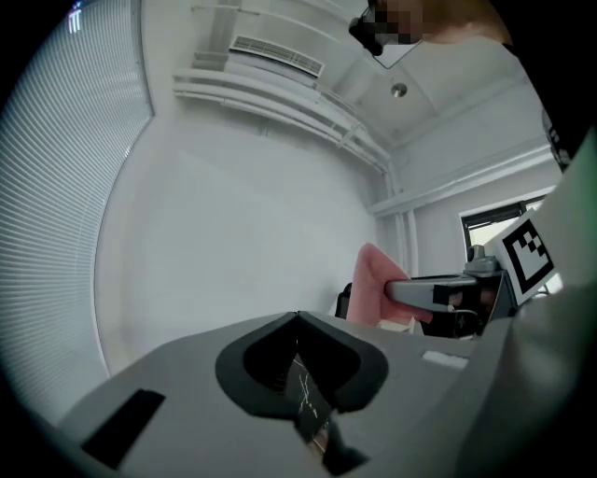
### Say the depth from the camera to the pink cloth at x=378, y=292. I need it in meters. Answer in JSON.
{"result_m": 0.16}

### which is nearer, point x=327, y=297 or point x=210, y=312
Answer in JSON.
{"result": "point x=210, y=312"}

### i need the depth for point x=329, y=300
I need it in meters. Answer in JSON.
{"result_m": 1.41}

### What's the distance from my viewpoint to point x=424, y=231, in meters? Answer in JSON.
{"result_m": 1.48}

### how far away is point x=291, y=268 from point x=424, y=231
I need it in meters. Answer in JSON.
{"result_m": 1.78}

